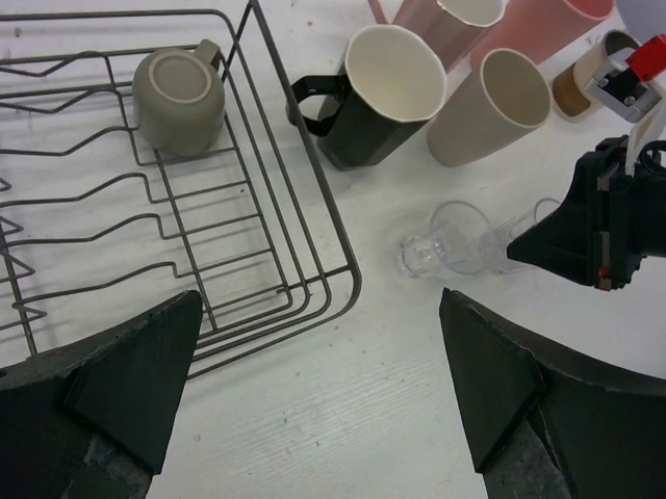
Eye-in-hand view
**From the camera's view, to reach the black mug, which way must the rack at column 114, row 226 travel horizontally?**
right

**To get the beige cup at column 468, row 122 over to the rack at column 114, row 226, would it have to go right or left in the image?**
left

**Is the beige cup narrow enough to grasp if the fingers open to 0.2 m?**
yes

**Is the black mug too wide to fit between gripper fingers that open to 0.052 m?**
yes

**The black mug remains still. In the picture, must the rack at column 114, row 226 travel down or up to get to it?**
up

